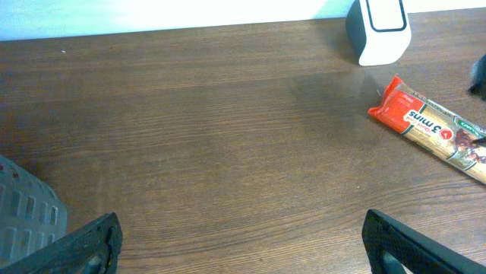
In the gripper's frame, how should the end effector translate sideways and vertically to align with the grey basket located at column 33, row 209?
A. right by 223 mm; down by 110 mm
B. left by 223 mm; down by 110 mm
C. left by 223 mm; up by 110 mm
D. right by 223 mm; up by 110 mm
B
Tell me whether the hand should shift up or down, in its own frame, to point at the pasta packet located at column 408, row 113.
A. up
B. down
B
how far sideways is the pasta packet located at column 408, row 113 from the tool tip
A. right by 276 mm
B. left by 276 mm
A
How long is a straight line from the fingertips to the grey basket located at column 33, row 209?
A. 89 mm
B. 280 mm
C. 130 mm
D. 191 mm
B
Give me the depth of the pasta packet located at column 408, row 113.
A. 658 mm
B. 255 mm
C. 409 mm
C
